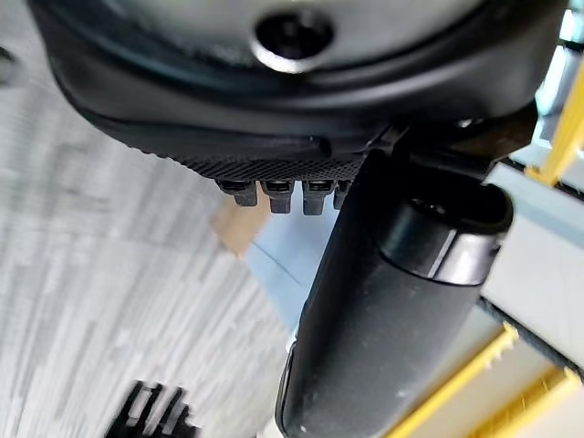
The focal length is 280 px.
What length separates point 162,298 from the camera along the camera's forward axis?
0.893 metres

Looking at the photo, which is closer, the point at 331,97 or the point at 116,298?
the point at 331,97

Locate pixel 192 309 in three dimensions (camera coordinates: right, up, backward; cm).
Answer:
(-41.6, -28.8, -101.9)

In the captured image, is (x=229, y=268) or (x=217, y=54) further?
(x=229, y=268)

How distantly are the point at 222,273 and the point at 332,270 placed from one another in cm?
100.4

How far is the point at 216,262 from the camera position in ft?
3.118

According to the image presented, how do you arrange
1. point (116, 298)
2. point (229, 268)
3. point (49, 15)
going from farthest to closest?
point (229, 268), point (116, 298), point (49, 15)

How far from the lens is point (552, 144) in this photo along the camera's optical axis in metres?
0.687

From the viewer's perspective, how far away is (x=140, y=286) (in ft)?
2.663

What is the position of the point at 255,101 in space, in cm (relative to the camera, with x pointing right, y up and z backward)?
(-0.9, 2.3, -4.8)

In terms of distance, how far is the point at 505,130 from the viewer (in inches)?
2.02

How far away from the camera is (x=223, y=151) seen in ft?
0.201

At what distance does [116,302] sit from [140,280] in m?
0.088

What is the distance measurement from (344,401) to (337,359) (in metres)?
0.013

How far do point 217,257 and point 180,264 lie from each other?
0.123 metres

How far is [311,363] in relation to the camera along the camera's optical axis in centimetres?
6.4

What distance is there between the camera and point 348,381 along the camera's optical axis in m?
0.062

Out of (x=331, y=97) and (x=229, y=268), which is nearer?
(x=331, y=97)

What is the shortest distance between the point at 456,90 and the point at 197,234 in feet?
2.807

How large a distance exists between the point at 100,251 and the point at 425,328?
0.806 metres

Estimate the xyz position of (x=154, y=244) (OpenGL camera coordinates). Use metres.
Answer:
(-0.413, -0.034, -0.755)

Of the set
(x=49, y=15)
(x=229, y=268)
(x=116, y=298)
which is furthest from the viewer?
(x=229, y=268)

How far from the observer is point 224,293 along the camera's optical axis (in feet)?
3.527
